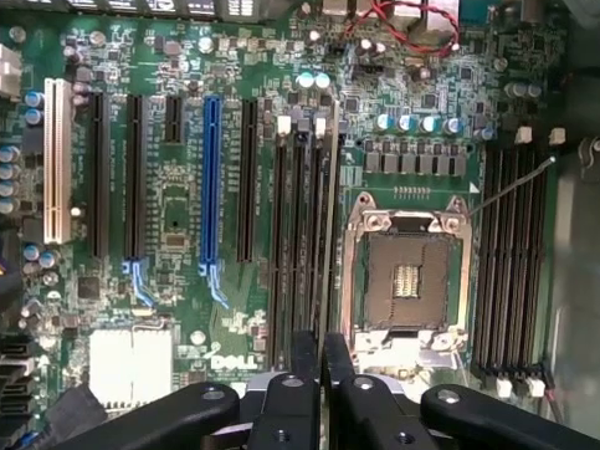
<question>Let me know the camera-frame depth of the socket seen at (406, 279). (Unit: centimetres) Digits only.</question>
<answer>29.4</answer>
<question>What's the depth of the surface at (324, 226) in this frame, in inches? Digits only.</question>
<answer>11.2</answer>
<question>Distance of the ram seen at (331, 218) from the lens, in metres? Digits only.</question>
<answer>0.283</answer>
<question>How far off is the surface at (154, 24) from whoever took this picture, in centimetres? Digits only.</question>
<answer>26.2</answer>
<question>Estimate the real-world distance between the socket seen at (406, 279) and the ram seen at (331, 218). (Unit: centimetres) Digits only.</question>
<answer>5.9</answer>
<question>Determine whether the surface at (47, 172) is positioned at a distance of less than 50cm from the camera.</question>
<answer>yep</answer>
